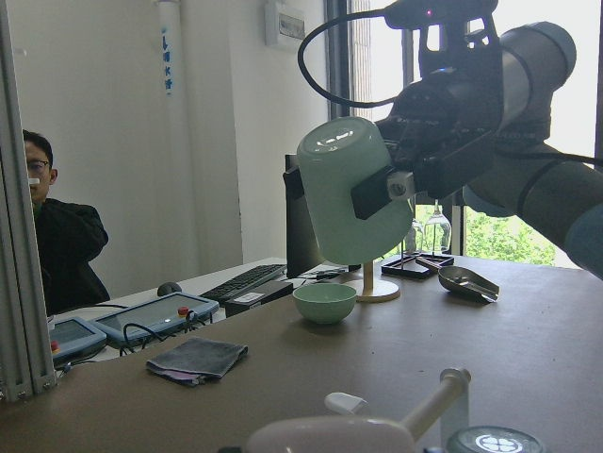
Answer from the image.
The distance from the camera to point (84, 421) comes out to 570mm.
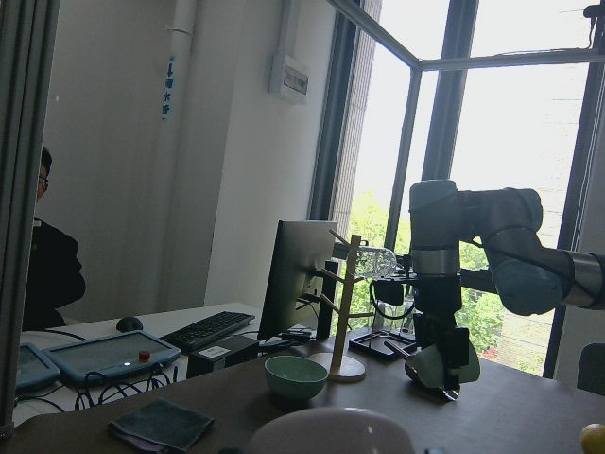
The distance from the camera to point (234, 148) comes out to 2544mm.
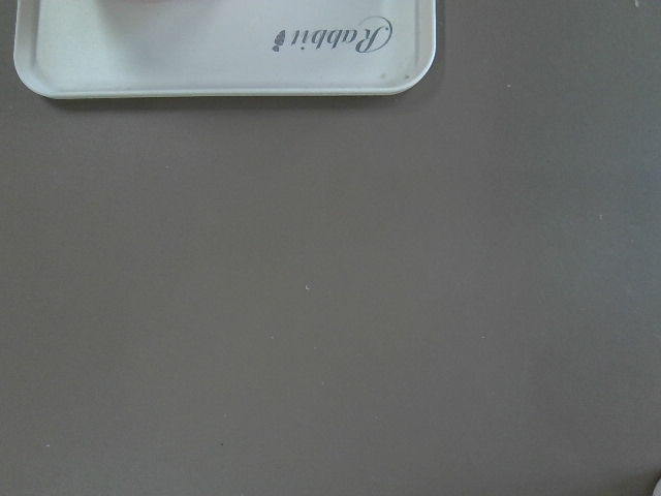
The distance from the camera to point (348, 91) comes out to 340mm.
